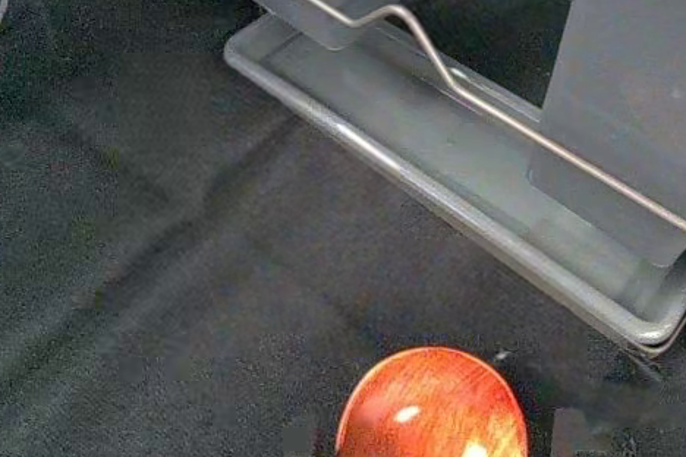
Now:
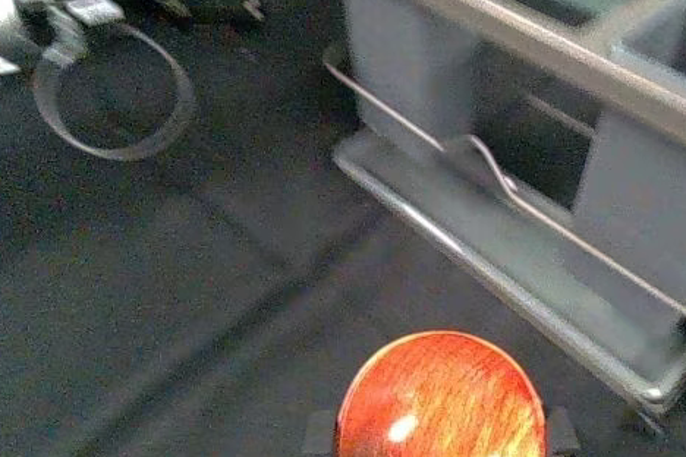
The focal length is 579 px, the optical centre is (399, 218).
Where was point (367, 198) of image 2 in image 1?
[271, 106]
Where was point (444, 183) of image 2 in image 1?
[370, 78]
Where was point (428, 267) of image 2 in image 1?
[356, 190]
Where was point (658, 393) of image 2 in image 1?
[658, 335]
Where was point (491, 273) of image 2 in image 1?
[437, 193]
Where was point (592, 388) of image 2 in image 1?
[572, 332]
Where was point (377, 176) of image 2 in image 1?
[281, 74]
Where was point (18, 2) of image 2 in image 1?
out of view
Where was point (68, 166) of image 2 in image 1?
out of view
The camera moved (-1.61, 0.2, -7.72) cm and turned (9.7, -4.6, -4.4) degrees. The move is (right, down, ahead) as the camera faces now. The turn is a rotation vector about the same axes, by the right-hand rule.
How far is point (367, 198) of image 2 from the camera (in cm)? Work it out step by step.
Match in image 1: (271, 106)
Lens distortion: small
With the camera's turn undone = (271, 106) rotated by (-9.7, 4.6, 4.4) degrees = (326, 199)
Disparity in x = 326 - 367 = -41 px
Pixels from centre = 326 - 399 = -73 px
Depth = (focal length * move right - pixels from centre * move ahead) / disparity = (579 * (-1.61) - (-73) * (-7.72)) / (-41) = (-932.19 - 563.56) / (-41) = -1495.75 / (-41) = 36.5 cm
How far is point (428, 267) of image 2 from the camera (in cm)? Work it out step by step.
Match in image 1: (356, 190)
Lens distortion: small
With the camera's turn undone = (356, 190) rotated by (-9.7, 4.6, 4.4) degrees = (401, 287)
Disparity in x = 401 - 428 = -27 px
Pixels from centre = 401 - 399 = 2 px
Depth = (focal length * move right - pixels from centre * move ahead) / disparity = (579 * (-1.61) - 2 * (-7.72)) / (-27) = (-932.19 - (-15.44)) / (-27) = -916.75 / (-27) = 34.0 cm
